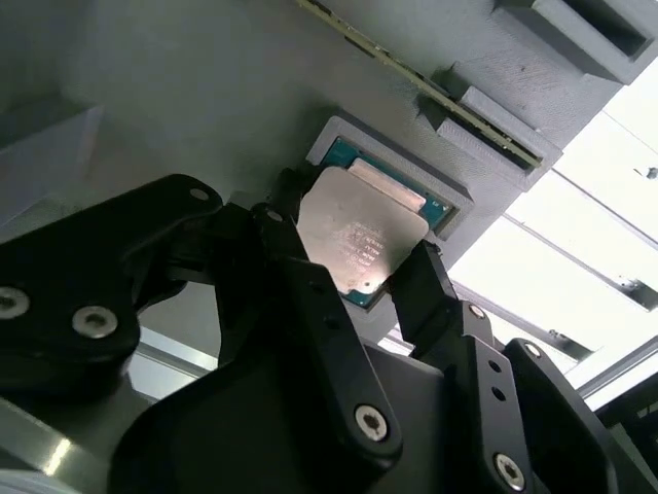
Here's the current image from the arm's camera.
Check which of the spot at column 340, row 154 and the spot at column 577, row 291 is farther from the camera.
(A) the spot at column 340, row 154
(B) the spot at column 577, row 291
(B) the spot at column 577, row 291
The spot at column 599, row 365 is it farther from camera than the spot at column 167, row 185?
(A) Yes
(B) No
(A) Yes
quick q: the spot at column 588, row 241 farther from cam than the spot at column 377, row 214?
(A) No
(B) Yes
(B) Yes
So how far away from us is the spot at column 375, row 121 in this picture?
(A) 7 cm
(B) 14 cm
(B) 14 cm
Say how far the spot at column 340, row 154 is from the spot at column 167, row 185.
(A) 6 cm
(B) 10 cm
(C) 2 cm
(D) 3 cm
(A) 6 cm
